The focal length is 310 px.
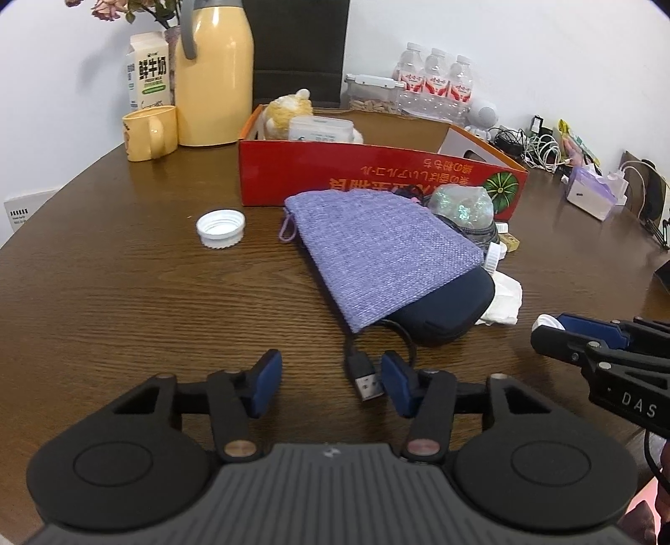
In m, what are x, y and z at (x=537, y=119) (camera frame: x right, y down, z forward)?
(0.572, -0.451, 0.655)

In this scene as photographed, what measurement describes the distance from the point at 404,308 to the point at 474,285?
0.050m

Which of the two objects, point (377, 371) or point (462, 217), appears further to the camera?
point (462, 217)

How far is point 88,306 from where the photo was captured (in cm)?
18.3

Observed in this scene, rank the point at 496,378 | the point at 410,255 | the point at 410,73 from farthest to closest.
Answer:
the point at 410,73 > the point at 410,255 > the point at 496,378

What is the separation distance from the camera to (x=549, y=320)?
17.6 centimetres

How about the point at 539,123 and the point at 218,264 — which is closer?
the point at 218,264

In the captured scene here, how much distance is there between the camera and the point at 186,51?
0.339 metres

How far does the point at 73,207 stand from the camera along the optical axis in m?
0.295

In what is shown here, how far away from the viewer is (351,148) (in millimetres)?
275

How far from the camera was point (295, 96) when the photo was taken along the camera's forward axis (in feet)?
1.018

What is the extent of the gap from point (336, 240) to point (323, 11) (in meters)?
0.530

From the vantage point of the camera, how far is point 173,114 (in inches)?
16.36

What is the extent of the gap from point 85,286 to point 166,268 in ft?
0.254

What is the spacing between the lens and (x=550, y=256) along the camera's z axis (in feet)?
0.996

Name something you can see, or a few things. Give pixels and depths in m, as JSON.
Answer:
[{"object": "milk carton", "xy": [149, 69], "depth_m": 0.416}]

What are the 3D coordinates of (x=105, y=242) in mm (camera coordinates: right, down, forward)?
(-221, -36, 244)

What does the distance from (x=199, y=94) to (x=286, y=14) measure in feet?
0.825
